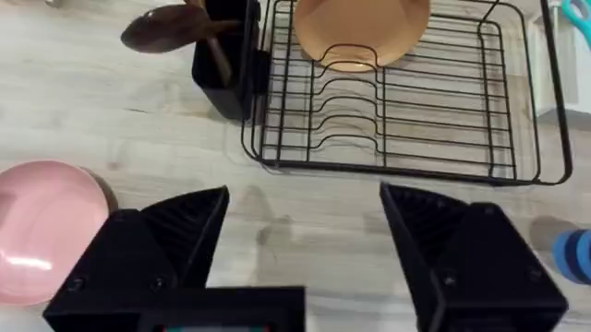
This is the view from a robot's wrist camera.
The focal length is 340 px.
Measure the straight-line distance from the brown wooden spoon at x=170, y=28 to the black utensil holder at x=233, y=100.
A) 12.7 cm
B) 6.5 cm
A)

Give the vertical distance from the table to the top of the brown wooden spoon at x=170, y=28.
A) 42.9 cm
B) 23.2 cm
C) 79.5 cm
B)

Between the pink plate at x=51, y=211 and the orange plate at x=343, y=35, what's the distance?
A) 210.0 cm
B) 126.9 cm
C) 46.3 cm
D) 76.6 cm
C)

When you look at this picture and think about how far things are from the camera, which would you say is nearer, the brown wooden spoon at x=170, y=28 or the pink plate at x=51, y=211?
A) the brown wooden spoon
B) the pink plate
A)

